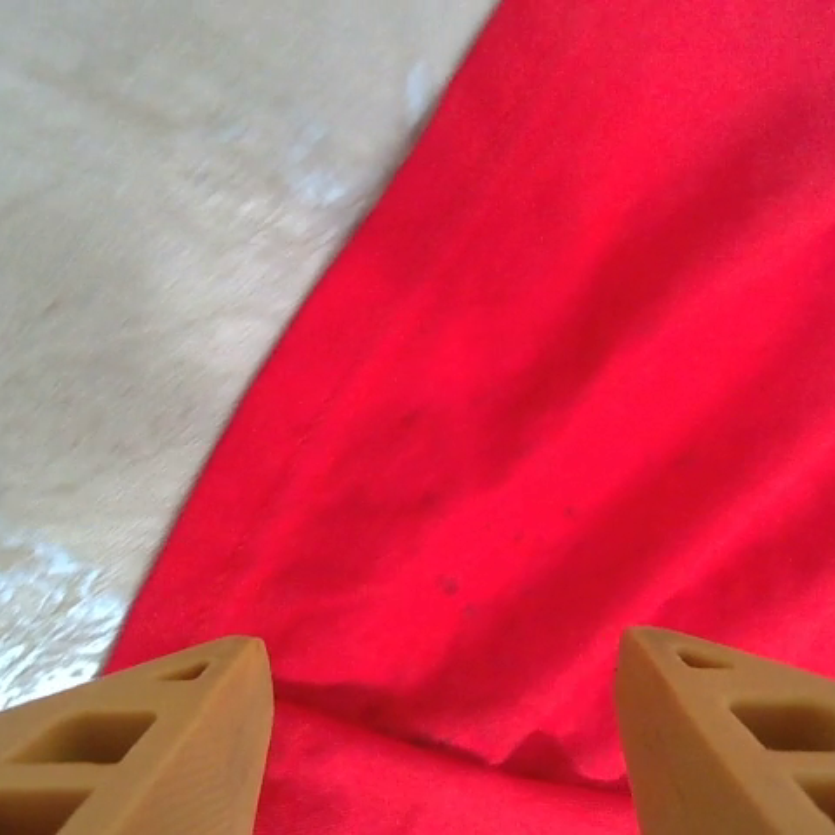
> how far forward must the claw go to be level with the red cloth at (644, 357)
To be level with the red cloth at (644, 357), the gripper must still advance 3.3 inches.
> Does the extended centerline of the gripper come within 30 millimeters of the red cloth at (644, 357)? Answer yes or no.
No.
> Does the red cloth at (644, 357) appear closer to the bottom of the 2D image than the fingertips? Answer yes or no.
No.
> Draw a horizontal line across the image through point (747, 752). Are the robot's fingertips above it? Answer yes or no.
Yes.
